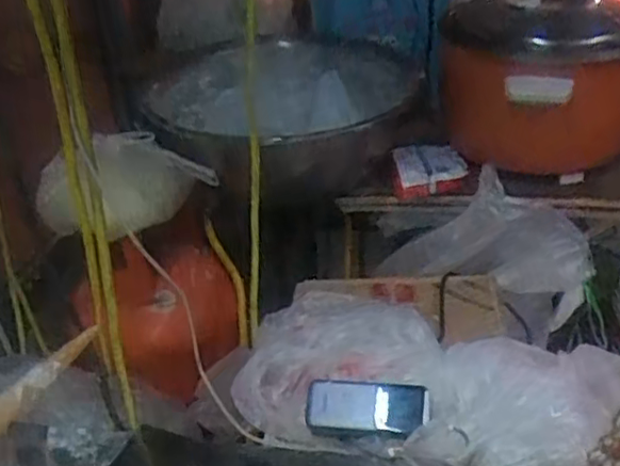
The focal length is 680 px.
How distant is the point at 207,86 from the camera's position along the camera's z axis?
109.8 cm

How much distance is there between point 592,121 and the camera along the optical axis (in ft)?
3.615

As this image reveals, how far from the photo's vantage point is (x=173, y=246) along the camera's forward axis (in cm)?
107.2

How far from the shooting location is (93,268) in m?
0.600

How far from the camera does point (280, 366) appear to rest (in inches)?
30.55

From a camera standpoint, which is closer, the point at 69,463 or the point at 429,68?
the point at 69,463

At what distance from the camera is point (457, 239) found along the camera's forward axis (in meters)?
1.025

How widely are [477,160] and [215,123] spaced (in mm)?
452

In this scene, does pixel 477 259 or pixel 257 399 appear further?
pixel 477 259

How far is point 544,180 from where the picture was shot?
3.537ft

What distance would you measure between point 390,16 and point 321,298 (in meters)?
0.446

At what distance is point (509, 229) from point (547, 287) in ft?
0.323

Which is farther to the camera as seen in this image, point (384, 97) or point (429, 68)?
point (384, 97)

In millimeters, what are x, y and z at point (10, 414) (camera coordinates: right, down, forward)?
(-243, 147, 547)

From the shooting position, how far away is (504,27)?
3.415 ft

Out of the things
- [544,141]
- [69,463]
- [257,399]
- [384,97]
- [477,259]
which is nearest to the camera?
[69,463]

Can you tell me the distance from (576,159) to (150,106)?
69.2 cm

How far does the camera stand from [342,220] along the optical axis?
1283 mm

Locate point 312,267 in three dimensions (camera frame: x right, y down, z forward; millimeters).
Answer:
(5, 70, 1394)

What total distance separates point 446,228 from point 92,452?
0.618m

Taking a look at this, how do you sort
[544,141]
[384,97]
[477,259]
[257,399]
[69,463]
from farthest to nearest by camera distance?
1. [384,97]
2. [544,141]
3. [477,259]
4. [257,399]
5. [69,463]

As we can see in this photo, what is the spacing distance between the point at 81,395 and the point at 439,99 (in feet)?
2.381

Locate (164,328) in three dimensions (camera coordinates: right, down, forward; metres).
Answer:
(-0.224, 0.147, 1.043)
